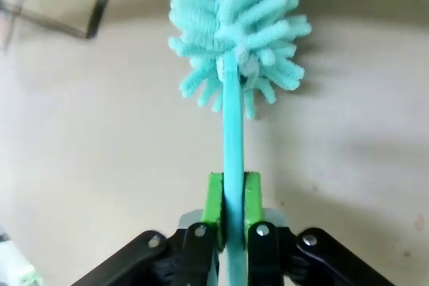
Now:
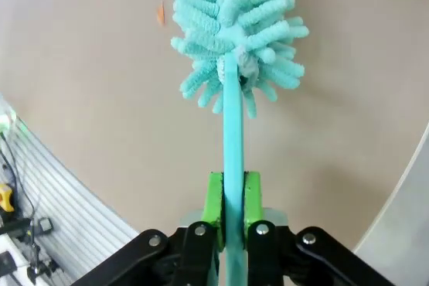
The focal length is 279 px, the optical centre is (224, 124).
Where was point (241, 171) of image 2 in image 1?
moved
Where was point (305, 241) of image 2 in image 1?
on the gripper
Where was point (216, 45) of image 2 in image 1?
moved
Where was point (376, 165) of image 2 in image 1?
out of view
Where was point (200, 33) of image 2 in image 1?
moved
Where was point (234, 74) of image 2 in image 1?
moved
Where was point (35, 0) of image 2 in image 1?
[40, 144]
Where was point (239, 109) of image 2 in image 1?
moved
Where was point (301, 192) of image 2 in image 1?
out of view
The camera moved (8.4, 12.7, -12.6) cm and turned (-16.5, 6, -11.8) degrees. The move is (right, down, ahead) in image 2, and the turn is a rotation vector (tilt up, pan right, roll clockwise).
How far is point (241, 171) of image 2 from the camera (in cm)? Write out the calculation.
In image 1: it moved, so can't triangulate
Depth ≈ 13.0 cm
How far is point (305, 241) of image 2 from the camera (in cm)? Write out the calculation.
In image 1: it moves with the camera, so can't triangulate
Depth ≈ 9.2 cm
